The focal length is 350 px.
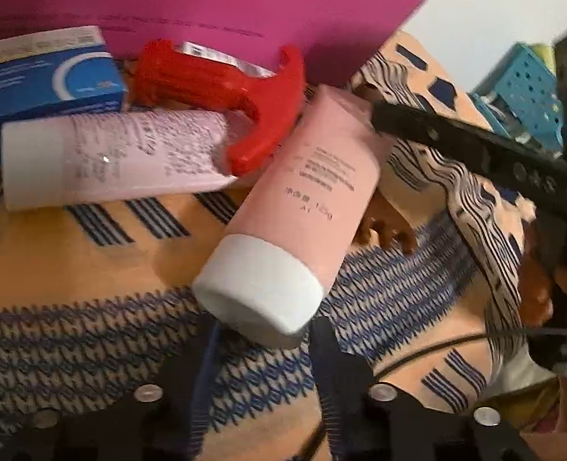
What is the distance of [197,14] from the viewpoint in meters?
0.16

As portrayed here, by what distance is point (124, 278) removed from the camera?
11.9 cm

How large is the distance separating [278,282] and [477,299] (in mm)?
178

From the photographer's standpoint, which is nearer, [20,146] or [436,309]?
[20,146]

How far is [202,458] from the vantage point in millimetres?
100

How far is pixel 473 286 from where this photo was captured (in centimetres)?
22.4

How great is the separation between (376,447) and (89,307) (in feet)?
0.33

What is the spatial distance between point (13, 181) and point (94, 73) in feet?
0.21

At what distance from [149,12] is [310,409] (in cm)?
20.5

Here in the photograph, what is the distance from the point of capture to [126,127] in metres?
0.12

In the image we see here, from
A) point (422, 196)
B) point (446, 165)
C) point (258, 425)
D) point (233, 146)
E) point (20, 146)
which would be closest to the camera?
point (20, 146)

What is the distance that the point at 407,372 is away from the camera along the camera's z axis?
0.16 meters

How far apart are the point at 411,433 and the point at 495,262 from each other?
0.805 ft

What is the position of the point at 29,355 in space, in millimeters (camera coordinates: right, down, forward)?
(-83, 41, 89)

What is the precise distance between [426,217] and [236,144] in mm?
153

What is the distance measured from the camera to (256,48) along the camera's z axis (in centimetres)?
20.2

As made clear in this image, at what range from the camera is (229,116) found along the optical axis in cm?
15.8

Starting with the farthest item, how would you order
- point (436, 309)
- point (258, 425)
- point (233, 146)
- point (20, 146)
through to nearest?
point (436, 309), point (233, 146), point (258, 425), point (20, 146)

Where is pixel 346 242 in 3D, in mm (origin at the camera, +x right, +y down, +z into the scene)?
(26, 5, 143)

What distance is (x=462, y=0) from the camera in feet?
1.72

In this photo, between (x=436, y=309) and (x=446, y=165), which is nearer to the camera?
(x=436, y=309)

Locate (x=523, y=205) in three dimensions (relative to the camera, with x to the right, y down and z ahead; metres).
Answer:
(0.298, -0.032, 0.362)

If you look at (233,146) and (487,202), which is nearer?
(233,146)
